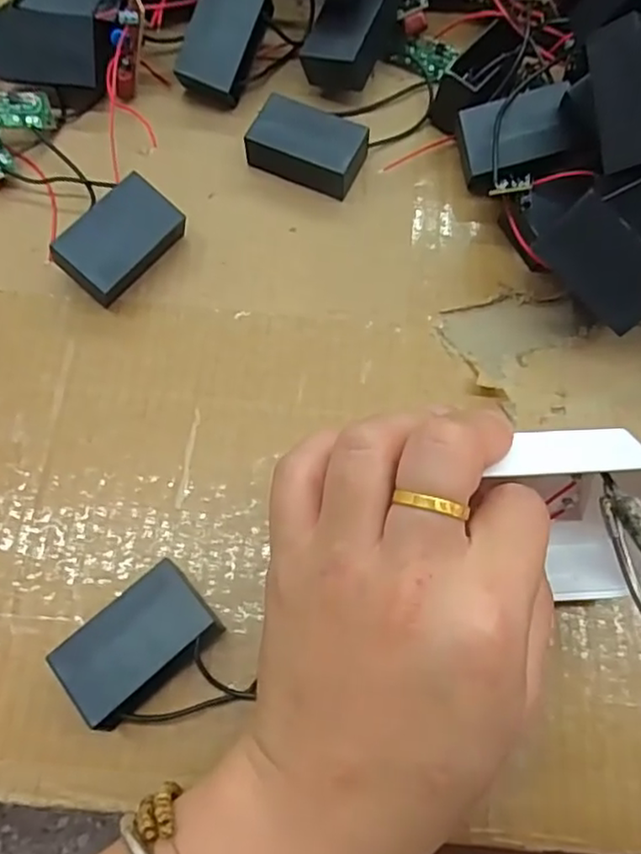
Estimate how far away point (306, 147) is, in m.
0.279
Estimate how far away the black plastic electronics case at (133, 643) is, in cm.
21.1
